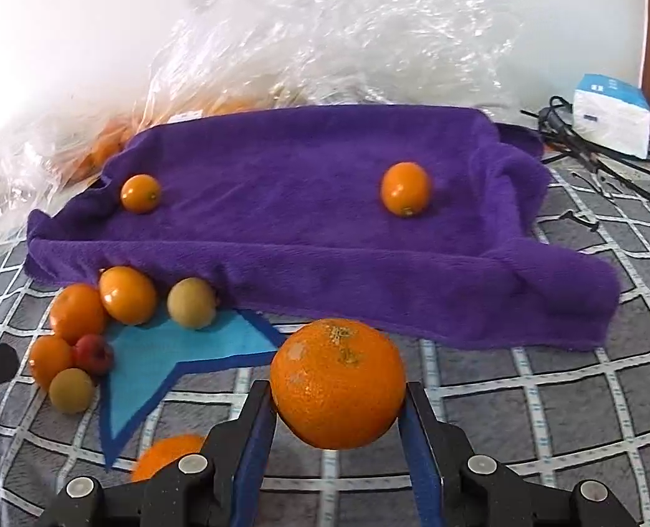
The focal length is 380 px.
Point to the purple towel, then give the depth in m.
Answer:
(318,219), 0.248 m

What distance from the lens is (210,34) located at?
0.380m

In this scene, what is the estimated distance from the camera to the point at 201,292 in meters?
0.189

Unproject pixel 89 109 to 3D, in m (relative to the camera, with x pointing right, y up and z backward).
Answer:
(-0.363, 0.246, -0.479)

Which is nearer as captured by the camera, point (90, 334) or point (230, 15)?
point (90, 334)

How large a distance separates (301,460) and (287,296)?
80 millimetres

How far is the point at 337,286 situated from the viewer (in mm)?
176

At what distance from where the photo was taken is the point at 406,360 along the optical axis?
164mm

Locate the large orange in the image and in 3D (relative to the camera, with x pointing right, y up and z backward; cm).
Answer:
(338, 382), at (0.3, -3.1, -9.7)

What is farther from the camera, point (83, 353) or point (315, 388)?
point (83, 353)

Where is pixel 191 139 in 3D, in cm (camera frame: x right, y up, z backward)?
(-13.5, 12.8, -36.1)

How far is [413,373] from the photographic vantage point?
0.159 metres

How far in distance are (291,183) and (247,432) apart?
0.229 meters

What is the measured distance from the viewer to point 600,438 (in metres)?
0.115

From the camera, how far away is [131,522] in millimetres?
57

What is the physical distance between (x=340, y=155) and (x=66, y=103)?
484 millimetres

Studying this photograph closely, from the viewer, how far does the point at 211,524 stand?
0.189 feet

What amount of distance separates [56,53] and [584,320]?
70.0 centimetres

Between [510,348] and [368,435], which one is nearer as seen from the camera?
[368,435]

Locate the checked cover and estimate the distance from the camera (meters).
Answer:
(579, 462), 0.110 meters
